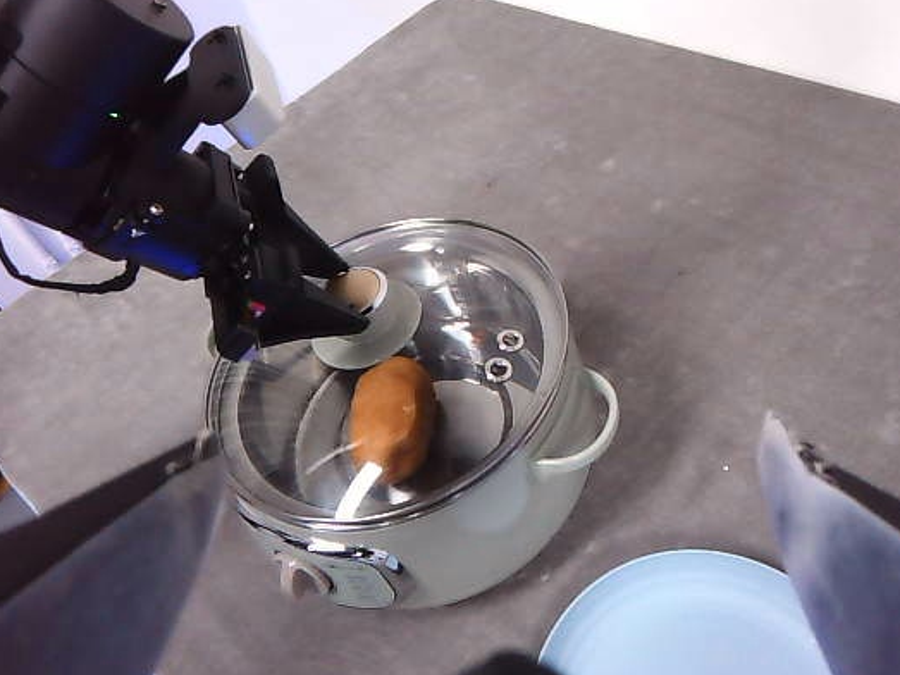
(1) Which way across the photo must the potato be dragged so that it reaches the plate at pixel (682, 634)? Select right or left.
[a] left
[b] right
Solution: b
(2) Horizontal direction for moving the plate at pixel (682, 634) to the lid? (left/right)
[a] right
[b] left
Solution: b
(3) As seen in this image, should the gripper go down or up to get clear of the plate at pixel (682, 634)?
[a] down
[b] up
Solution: b
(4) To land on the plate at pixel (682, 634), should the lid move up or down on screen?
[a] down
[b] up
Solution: a
